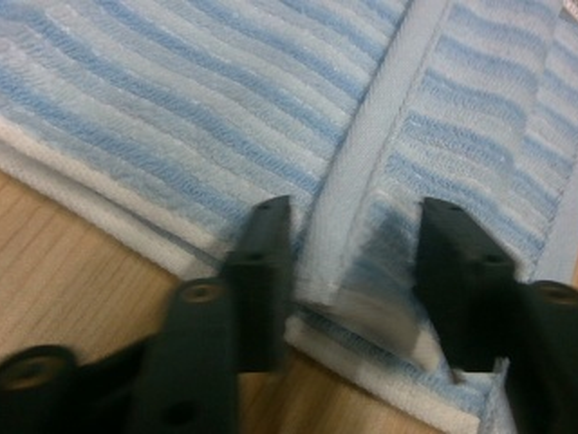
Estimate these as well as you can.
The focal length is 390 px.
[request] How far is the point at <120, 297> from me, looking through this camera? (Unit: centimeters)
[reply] 11.4
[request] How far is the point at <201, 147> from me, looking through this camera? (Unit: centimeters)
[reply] 12.9
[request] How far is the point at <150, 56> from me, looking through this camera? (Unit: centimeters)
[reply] 13.5
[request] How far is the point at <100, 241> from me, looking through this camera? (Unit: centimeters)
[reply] 11.7
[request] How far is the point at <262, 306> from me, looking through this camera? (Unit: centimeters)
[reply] 7.5
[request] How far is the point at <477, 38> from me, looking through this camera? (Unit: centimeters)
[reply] 16.3
